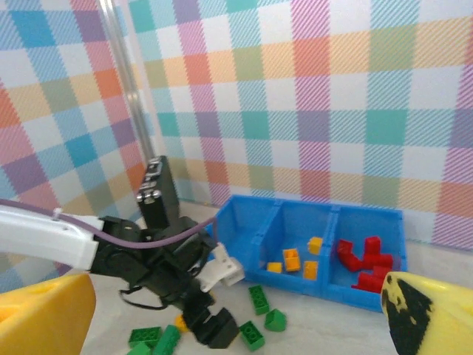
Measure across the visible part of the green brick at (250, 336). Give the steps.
Actual size ≈ 3.5 cm
Edge pixels: (244, 341), (259, 331)
Size in pixels = sqrt((259 - 244)^2 + (341 - 331)^2) = 18 px
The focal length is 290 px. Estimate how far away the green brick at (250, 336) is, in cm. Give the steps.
Distance from the camera = focal length * actual size / size in pixels = 290 * 3.5 / 18 = 56.4 cm
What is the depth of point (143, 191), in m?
0.764
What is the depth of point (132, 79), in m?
1.027
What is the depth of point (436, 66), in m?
0.601
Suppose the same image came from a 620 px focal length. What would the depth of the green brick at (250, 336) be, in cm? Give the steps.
Distance from the camera = focal length * actual size / size in pixels = 620 * 3.5 / 18 = 120.6 cm
